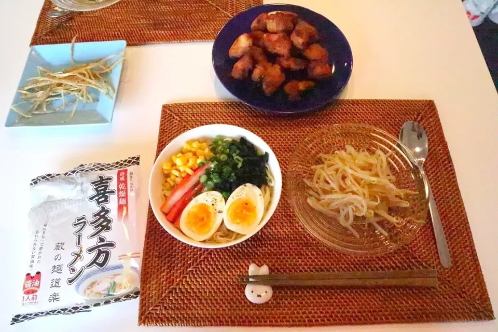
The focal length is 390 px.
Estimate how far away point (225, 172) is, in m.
0.491
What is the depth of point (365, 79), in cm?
61.2
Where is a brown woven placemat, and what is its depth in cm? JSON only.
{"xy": [296, 250], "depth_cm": 46.9}
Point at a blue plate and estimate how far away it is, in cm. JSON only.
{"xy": [280, 97], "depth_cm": 55.9}
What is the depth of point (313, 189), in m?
0.500
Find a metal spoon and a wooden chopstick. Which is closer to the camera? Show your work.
Metal spoon: pixel (420, 154), depth ≈ 52.4 cm
Wooden chopstick: pixel (349, 279), depth ≈ 44.3 cm
Depths: 44.3 < 52.4
Closer to the camera: wooden chopstick
